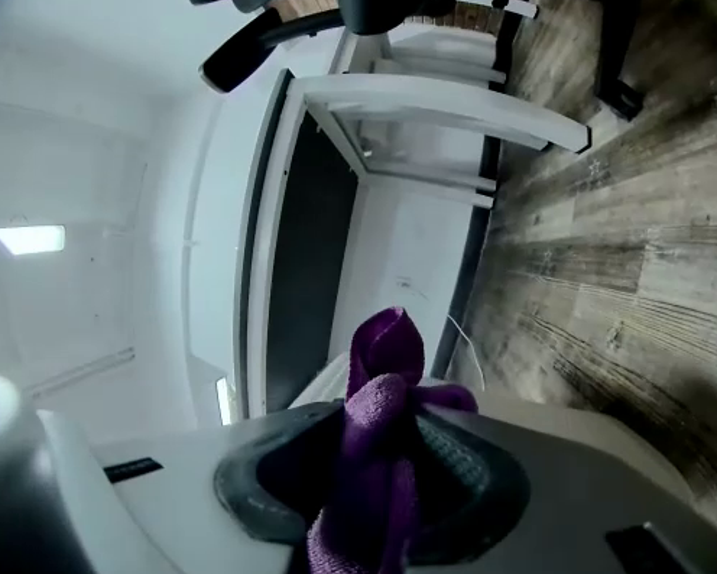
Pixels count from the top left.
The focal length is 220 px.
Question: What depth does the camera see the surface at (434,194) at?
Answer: 107 centimetres.

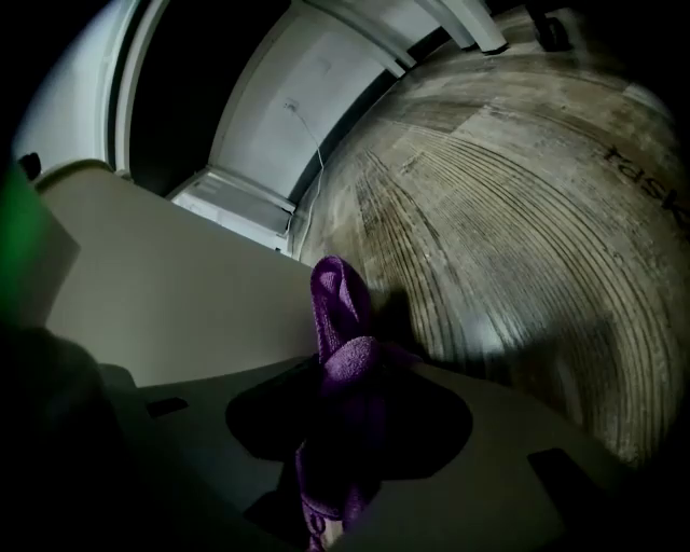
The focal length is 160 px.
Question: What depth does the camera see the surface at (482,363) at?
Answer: 8 centimetres.

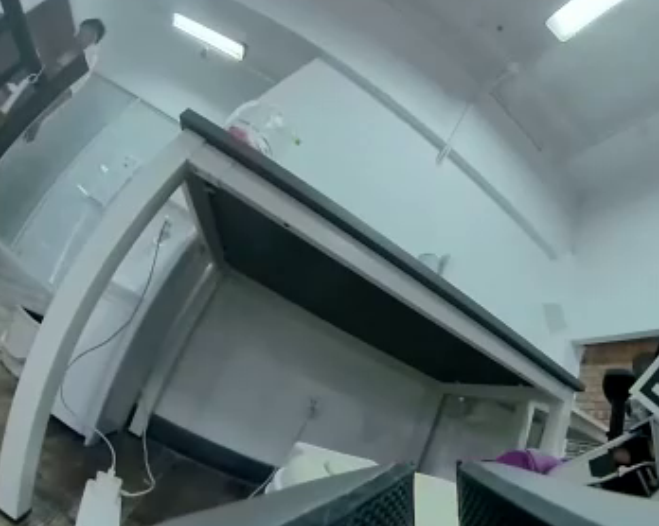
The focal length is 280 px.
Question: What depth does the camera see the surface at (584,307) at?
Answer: 152 centimetres.

